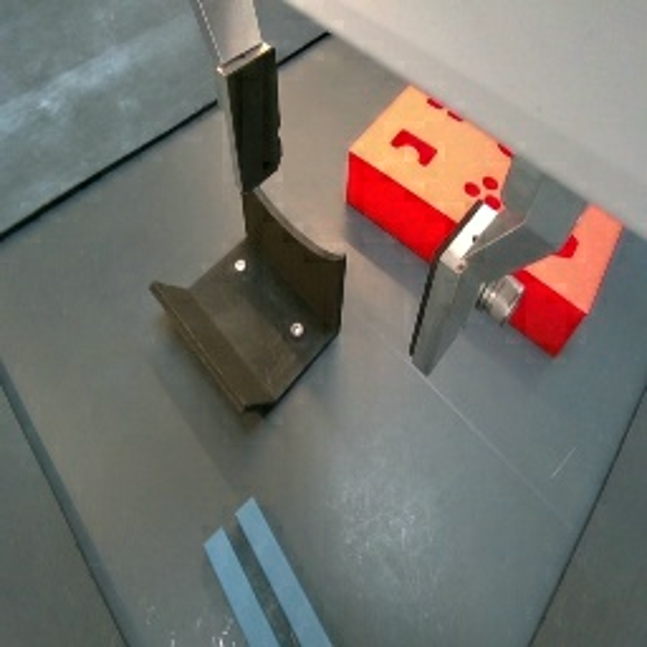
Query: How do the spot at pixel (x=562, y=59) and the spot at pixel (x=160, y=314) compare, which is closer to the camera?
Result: That's the spot at pixel (x=562, y=59).
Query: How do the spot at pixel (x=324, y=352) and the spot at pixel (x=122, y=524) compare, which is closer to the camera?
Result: That's the spot at pixel (x=122, y=524).
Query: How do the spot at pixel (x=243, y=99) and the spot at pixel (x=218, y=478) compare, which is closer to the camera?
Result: That's the spot at pixel (x=243, y=99).
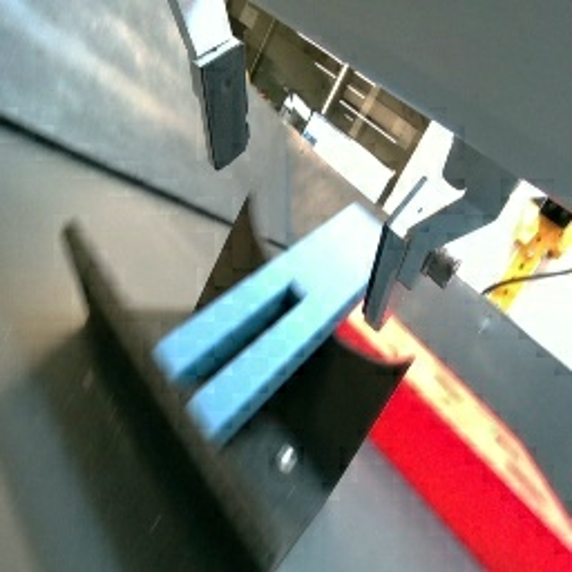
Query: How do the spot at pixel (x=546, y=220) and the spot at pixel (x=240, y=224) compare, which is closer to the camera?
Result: That's the spot at pixel (x=240, y=224).
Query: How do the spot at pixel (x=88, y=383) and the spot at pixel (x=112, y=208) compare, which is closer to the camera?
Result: That's the spot at pixel (x=88, y=383).
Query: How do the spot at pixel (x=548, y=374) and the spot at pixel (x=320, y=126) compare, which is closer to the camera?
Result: That's the spot at pixel (x=548, y=374).
